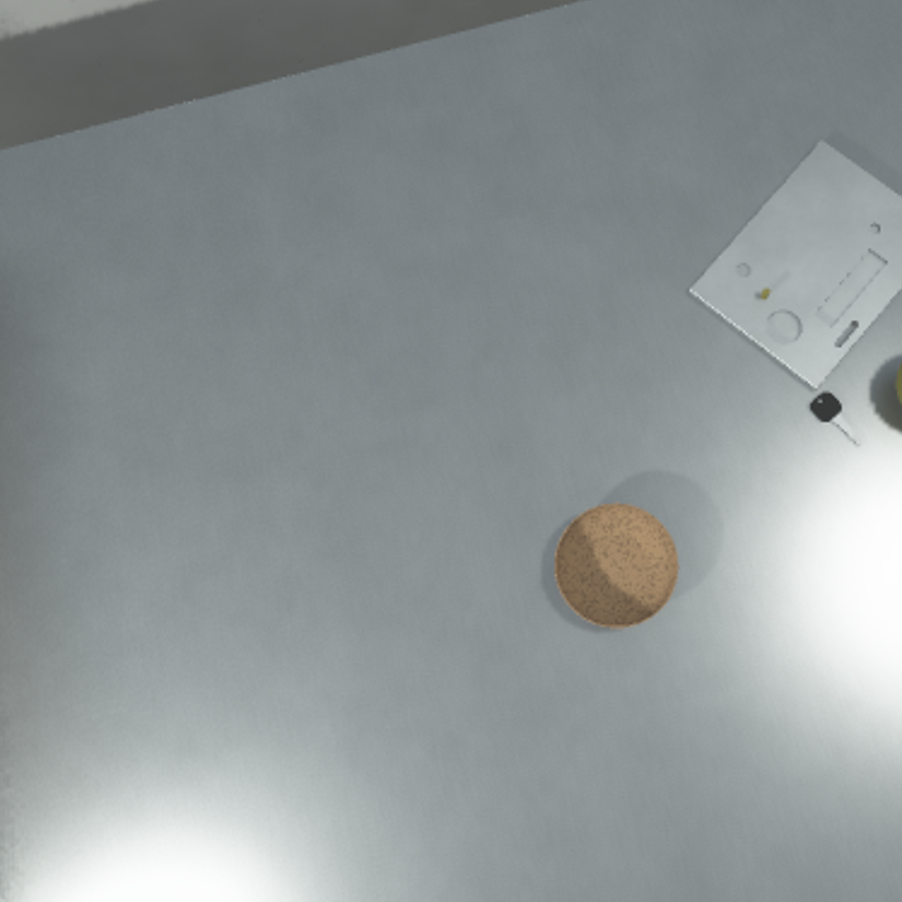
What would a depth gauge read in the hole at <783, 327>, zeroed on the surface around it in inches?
0.2
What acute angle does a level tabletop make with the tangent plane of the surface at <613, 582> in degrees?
0
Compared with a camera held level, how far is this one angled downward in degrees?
75
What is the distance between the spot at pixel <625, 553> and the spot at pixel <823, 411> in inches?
7.6
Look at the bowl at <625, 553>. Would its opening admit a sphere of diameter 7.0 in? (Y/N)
N
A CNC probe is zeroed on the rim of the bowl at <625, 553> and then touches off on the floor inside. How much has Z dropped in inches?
0.9
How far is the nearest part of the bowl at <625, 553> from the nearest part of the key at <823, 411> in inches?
6.1
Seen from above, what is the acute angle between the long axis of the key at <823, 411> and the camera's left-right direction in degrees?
53
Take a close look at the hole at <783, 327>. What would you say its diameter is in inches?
1.1
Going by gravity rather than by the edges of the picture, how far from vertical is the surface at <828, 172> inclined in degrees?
90
